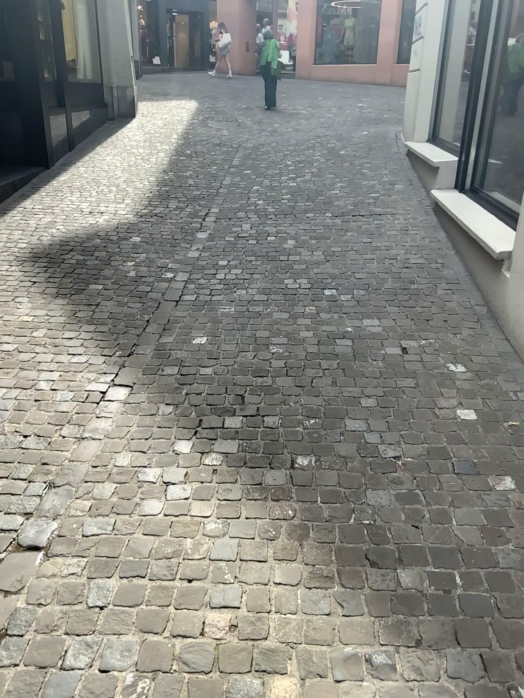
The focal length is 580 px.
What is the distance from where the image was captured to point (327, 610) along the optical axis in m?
1.77

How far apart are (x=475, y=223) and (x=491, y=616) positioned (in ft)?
10.5

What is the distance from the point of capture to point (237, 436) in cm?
266

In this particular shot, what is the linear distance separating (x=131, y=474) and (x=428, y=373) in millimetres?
1672

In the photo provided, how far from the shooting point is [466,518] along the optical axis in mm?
2121

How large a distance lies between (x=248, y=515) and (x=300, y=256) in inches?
119

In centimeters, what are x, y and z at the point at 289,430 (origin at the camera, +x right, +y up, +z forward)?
(13, -42, 269)

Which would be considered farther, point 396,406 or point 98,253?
point 98,253

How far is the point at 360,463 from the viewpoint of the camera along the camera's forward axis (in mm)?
2443

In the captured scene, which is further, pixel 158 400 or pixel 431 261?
pixel 431 261

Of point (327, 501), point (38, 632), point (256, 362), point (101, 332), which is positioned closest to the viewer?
point (38, 632)

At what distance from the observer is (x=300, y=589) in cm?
184

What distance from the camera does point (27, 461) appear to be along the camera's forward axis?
2.47 meters

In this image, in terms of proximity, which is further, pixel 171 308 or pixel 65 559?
pixel 171 308

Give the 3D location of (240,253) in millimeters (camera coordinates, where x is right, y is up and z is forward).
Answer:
(-176, 745, 4926)

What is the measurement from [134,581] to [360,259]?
344 centimetres

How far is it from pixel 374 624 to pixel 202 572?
565 mm

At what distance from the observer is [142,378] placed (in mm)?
3146

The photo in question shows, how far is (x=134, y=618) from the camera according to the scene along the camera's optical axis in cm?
175

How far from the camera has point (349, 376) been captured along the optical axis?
3143 mm

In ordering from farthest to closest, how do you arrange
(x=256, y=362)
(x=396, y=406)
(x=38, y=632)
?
(x=256, y=362), (x=396, y=406), (x=38, y=632)

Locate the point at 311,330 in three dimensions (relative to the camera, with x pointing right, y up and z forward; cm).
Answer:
(32, 7, 367)

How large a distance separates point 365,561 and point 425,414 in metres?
1.03
